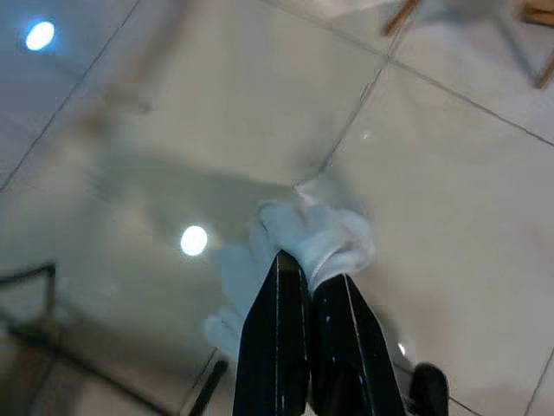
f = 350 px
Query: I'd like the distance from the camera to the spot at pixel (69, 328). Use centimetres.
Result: ~78.9 cm
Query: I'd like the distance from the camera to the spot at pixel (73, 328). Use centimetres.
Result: ~78.9 cm
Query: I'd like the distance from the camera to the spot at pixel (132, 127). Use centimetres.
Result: ~82.0 cm
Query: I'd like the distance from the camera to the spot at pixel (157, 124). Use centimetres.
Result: ~82.1 cm
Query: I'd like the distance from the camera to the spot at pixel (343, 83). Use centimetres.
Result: ~82.8 cm
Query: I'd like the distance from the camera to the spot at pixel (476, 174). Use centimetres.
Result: ~80.8 cm
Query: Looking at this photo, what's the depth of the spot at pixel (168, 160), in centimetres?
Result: ~82.0 cm
